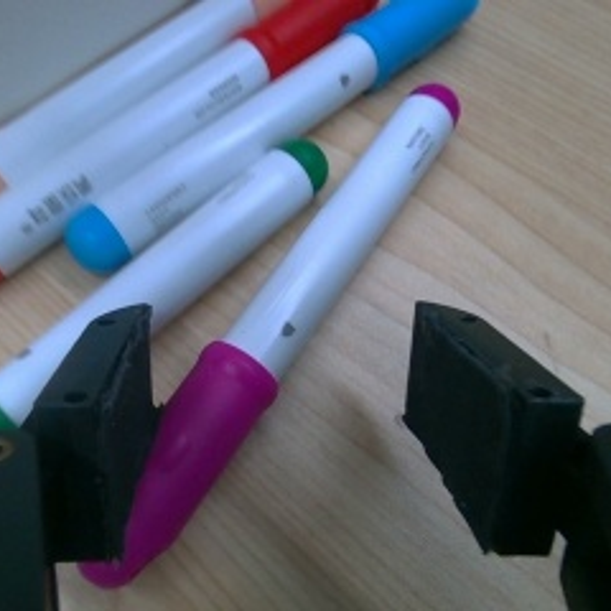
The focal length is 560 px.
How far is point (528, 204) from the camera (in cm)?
14.1
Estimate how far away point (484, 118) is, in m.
0.151
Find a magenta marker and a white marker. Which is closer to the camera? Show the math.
Magenta marker: at (227, 390), depth ≈ 10.1 cm
White marker: at (29, 141), depth ≈ 12.4 cm
Compare the depths: 10.1 < 12.4
Closer: magenta marker
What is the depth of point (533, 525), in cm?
7.1
